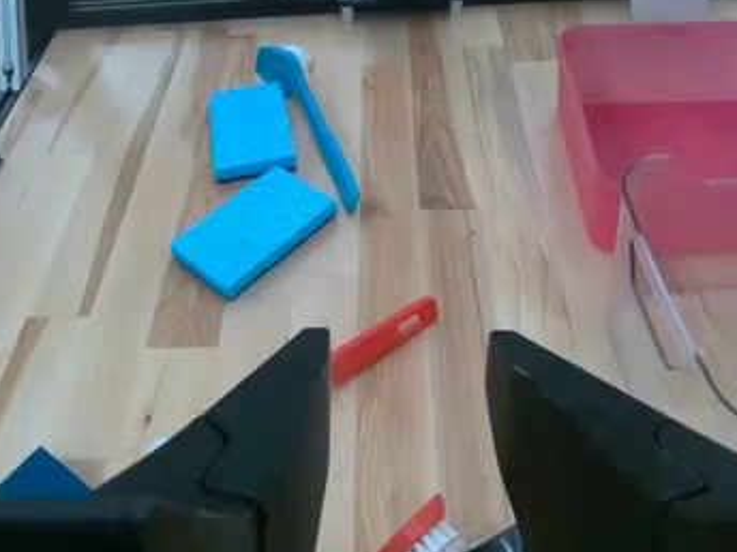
Query: What distance is the blue brush at (283, 60) from the camera at?
Result: 562mm
Query: Give me the longest visible dimension of the light-blue sponge at (279, 210).
Result: 99mm
Query: How much distance separates the camera from the light-blue sponge at (279, 210)?
Result: 468mm
